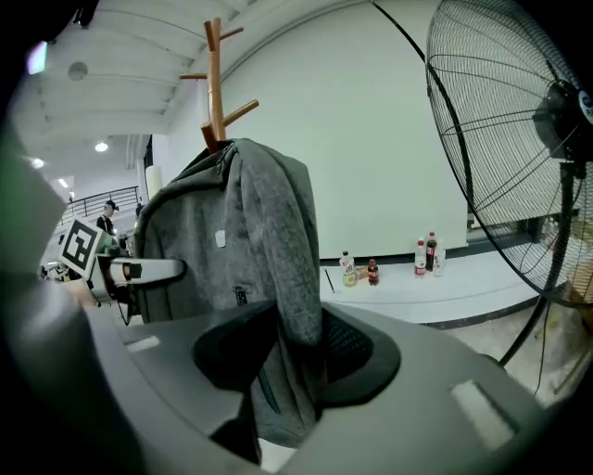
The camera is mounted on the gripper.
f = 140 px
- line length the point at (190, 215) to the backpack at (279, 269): 14.1 cm
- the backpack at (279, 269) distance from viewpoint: 9.1 cm
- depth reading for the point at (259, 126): 95.0 cm
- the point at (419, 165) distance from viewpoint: 57.2 cm
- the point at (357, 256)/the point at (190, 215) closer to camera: the point at (190, 215)
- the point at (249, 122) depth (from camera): 98.3 cm
